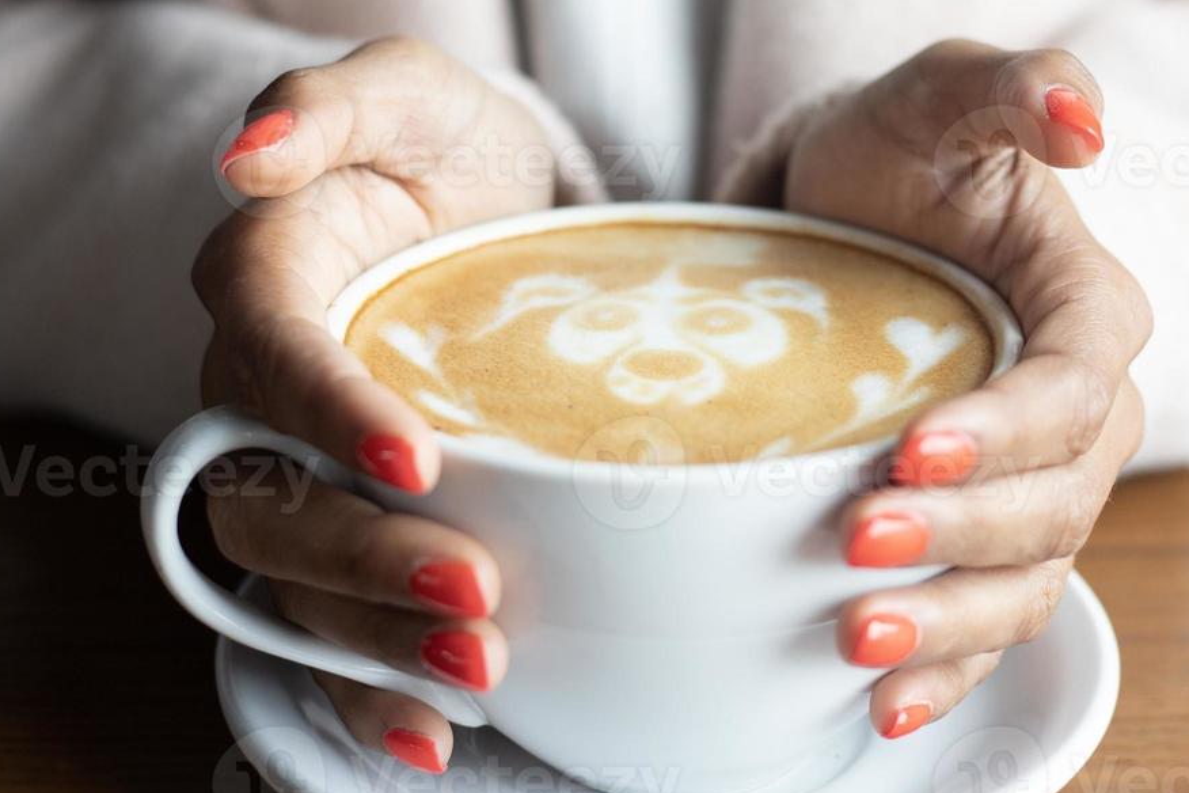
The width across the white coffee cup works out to 12 cm.
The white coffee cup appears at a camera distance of 33 cm.
